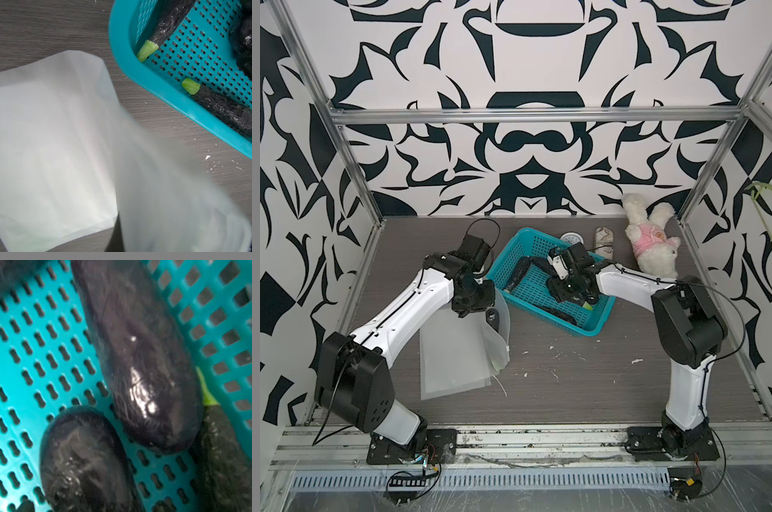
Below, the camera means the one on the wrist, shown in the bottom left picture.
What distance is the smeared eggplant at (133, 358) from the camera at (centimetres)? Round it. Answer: 8
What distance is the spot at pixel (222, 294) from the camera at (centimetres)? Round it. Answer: 9
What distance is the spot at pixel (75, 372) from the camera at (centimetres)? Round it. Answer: 12
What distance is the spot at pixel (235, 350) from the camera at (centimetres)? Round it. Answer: 10
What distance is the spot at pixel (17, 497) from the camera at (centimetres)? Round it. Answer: 11
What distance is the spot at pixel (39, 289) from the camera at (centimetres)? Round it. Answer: 12
